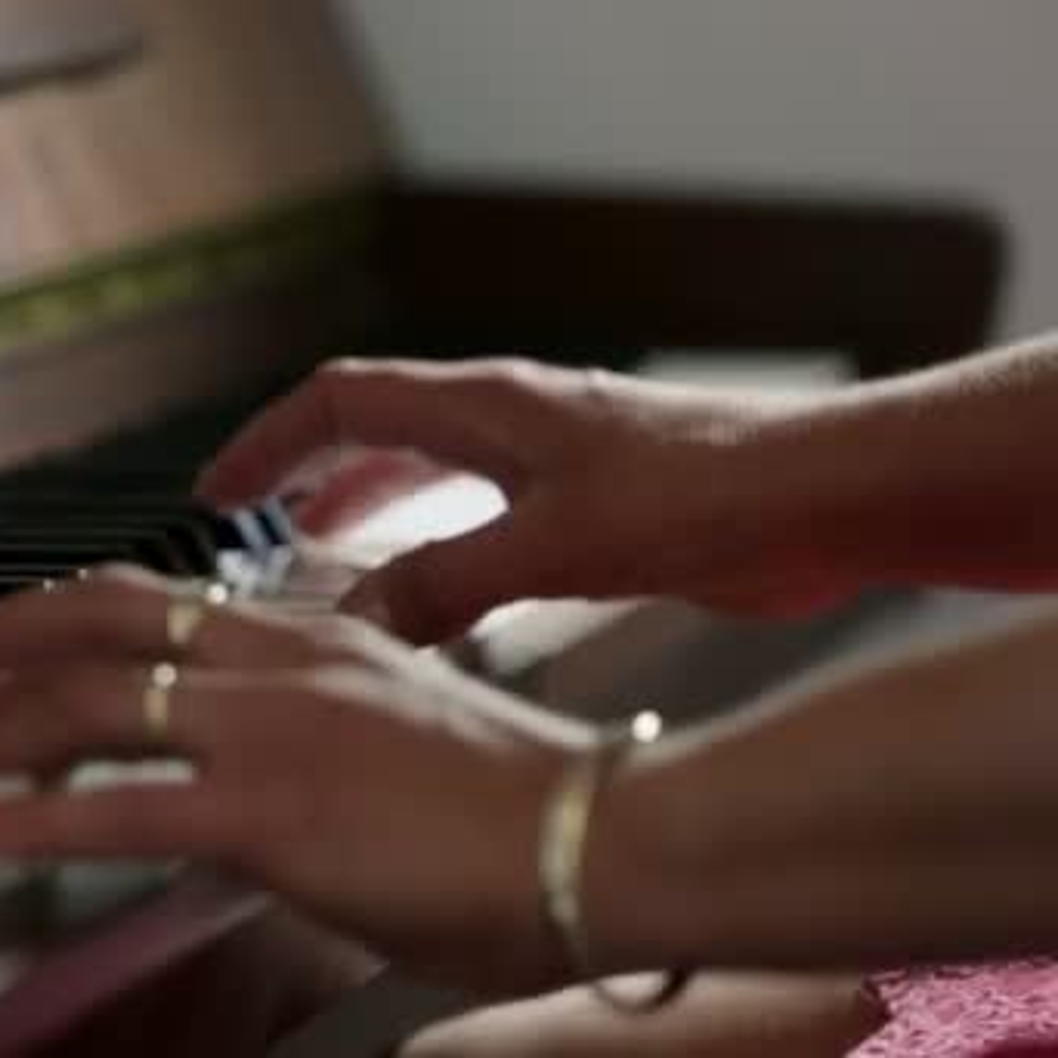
[INFO] viewer distance to the gold bracelet near (573, 852): 959 mm
